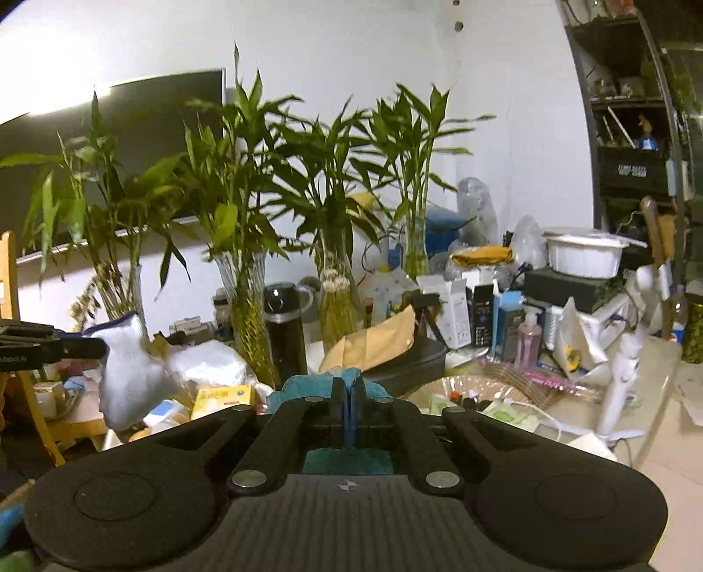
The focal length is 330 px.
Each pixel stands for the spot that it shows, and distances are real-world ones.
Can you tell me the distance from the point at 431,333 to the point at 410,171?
0.420 meters

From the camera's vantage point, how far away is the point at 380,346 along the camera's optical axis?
58.1 centimetres

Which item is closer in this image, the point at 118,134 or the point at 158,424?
the point at 158,424

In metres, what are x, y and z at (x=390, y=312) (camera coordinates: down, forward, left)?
(0.014, 0.797, -0.106)

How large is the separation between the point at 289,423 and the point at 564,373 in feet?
2.259

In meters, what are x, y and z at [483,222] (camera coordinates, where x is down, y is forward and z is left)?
(-0.383, 1.389, -0.626)

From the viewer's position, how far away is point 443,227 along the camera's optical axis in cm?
126.2

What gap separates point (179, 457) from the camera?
0.058 meters

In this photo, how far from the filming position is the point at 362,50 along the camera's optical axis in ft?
3.770

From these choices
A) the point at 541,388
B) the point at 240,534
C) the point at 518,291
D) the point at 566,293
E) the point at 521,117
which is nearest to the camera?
the point at 240,534

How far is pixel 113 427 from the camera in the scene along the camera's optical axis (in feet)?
0.732

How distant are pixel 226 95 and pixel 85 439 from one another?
1.230 meters

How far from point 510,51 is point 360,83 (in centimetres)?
73.0

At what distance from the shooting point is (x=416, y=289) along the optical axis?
0.808 meters

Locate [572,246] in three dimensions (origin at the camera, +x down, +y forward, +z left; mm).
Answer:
(-143, 643, -536)

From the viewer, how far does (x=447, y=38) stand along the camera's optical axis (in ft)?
4.105

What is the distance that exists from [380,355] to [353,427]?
0.462 metres

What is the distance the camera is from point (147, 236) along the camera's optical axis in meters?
0.997

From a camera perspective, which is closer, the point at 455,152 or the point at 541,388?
the point at 541,388

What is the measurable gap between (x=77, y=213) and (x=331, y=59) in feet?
3.947

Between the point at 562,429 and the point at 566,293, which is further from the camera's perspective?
the point at 566,293

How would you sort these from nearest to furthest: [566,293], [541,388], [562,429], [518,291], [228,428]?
1. [228,428]
2. [562,429]
3. [541,388]
4. [566,293]
5. [518,291]

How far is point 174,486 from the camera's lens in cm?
4.9
